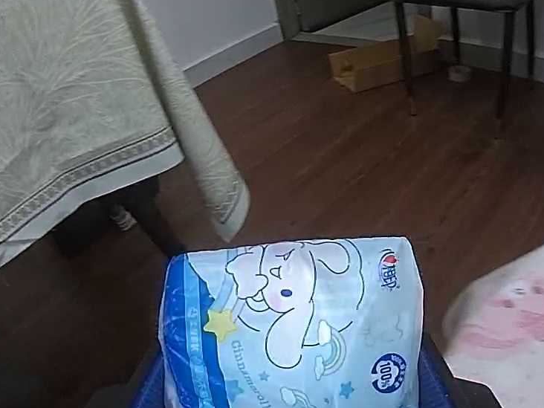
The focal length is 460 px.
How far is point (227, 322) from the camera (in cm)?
11.2
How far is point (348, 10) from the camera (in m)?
2.414
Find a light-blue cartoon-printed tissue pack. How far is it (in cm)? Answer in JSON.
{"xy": [290, 346], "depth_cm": 10.8}
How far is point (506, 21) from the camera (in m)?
1.031
